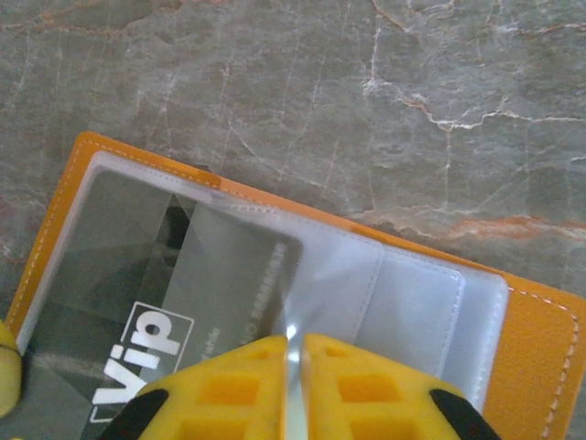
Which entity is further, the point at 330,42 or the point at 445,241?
the point at 330,42

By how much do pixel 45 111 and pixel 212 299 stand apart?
0.117 metres

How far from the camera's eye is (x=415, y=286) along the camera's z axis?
86mm

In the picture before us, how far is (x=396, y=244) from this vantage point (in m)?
0.097

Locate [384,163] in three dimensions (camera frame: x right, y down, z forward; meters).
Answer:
(0.025, -0.015, 0.103)

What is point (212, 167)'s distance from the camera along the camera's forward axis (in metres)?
0.119

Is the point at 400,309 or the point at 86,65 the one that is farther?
the point at 86,65

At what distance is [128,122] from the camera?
0.133 metres

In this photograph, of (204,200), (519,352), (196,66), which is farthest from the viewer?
(196,66)

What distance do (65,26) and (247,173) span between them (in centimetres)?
11.6

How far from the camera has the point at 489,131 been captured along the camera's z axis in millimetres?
97

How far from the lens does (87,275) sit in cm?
11.1

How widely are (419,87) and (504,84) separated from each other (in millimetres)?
22

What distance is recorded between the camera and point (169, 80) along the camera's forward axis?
0.431ft

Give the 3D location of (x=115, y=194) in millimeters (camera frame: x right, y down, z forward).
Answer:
(-58, -7, 114)

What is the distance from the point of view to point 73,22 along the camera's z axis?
15.3 cm

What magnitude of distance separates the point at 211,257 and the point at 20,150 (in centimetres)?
11.0

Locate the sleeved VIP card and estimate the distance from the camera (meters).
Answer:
(184, 276), 0.099 meters
